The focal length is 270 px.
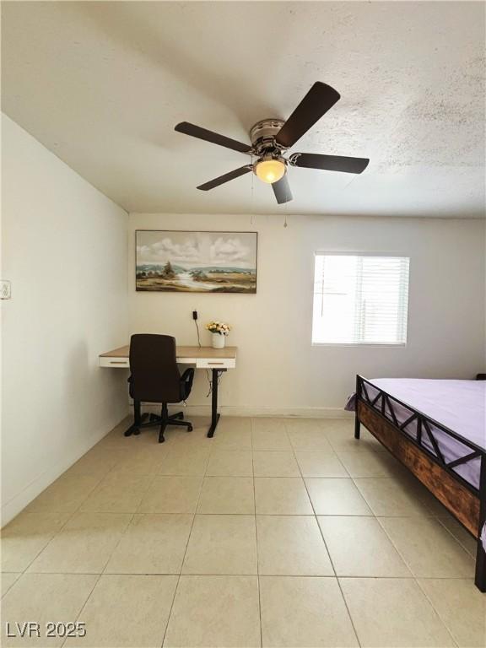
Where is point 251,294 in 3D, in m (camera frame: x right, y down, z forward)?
(0.11, -0.39, 3.46)

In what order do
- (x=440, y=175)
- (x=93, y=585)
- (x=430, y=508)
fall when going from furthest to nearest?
(x=440, y=175), (x=430, y=508), (x=93, y=585)

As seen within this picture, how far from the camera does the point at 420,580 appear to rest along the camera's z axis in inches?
54.7

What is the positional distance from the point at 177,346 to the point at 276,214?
6.88ft

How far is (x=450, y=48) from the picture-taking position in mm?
1187

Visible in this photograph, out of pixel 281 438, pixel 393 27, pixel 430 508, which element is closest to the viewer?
pixel 393 27

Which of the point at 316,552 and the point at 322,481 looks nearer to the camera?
the point at 316,552

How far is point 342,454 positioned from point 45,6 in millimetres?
3438

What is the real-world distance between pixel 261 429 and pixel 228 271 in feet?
6.47

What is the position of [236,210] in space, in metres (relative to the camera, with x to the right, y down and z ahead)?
(-0.08, -1.38, 3.28)

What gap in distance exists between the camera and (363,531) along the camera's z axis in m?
1.69

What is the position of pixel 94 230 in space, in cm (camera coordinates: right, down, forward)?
(-150, -94, 271)

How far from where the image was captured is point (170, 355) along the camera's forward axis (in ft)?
8.81

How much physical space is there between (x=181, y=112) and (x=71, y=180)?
52.8 inches

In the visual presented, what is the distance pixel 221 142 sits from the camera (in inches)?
56.3

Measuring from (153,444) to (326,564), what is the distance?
6.21 feet

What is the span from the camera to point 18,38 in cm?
118

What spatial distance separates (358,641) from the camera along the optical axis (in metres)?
1.12

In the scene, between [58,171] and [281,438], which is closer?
[58,171]

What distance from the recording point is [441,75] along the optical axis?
4.33 ft

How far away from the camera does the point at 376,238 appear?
3.44 metres

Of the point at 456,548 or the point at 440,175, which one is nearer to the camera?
the point at 456,548

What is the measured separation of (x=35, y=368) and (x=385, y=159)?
306 centimetres
